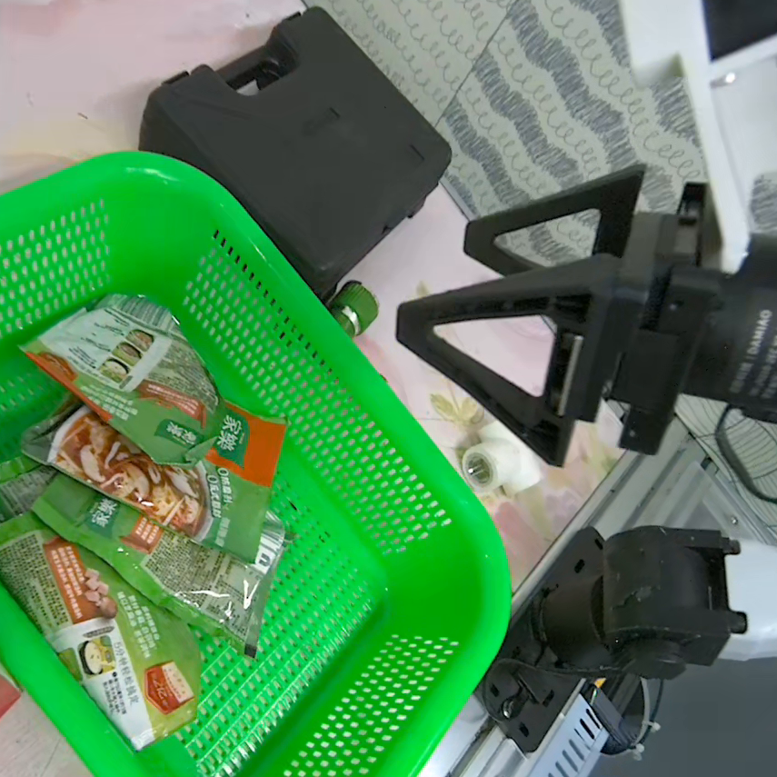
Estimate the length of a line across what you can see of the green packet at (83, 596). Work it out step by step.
Physical size ≈ 13.5 cm
Opposite edges: (17, 517), (189, 722)
Apparent size = √((189 - 17)² + (722 - 517)²) = 268 px
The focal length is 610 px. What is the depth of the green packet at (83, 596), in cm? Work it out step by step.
Distance = focal length × physical size / apparent size = 610 × 13.5 / 268 = 30.7 cm
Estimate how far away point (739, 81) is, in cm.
18.6
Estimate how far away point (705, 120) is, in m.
0.188
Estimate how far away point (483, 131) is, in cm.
67.4
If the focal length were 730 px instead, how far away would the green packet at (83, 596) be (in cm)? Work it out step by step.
Distance = focal length × physical size / apparent size = 730 × 13.5 / 268 = 36.8 cm
